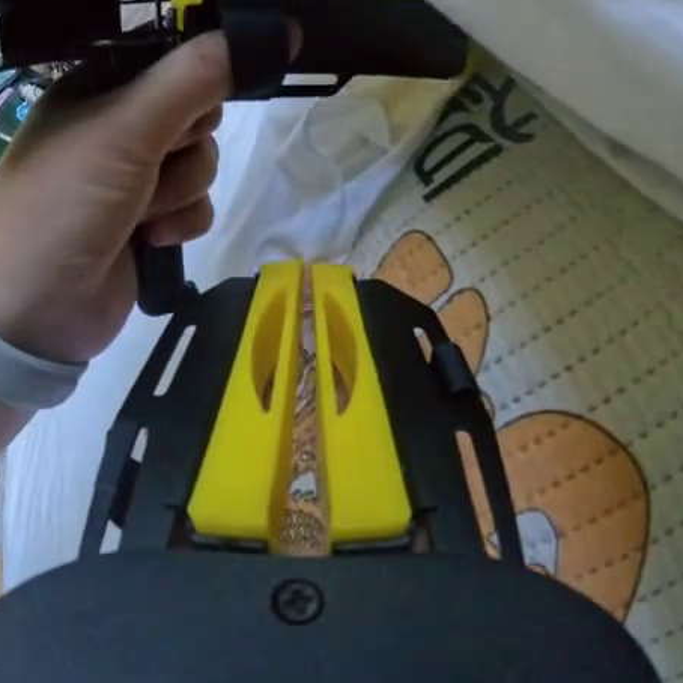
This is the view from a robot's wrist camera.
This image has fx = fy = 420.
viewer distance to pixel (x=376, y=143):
155mm
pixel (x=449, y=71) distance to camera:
121mm
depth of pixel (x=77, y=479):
254mm
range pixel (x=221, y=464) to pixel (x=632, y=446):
88mm
